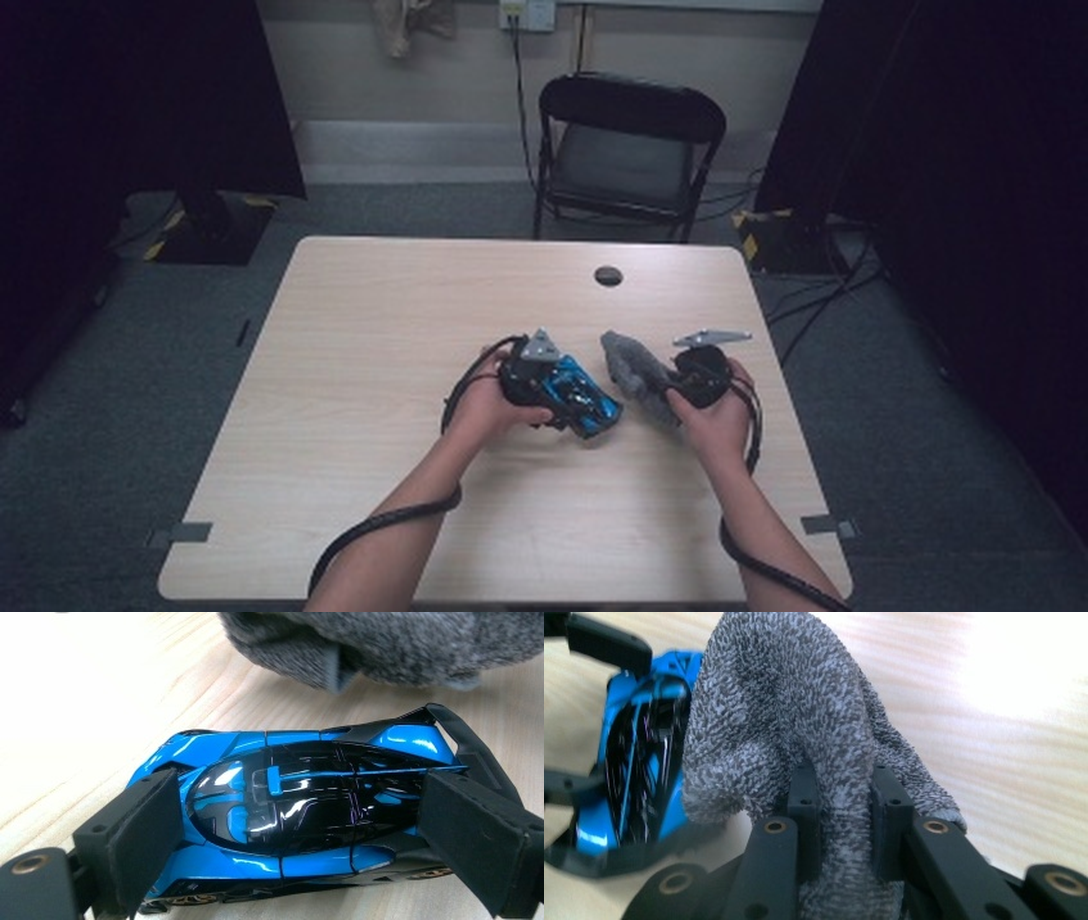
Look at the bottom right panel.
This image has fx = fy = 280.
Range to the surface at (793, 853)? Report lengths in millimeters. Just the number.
56

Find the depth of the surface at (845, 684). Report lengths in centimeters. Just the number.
7.6

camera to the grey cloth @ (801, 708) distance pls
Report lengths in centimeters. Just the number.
8.0

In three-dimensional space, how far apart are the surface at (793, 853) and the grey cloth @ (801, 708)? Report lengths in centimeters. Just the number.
4.1

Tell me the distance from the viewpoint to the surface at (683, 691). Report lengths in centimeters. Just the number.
16.3

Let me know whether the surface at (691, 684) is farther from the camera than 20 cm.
No

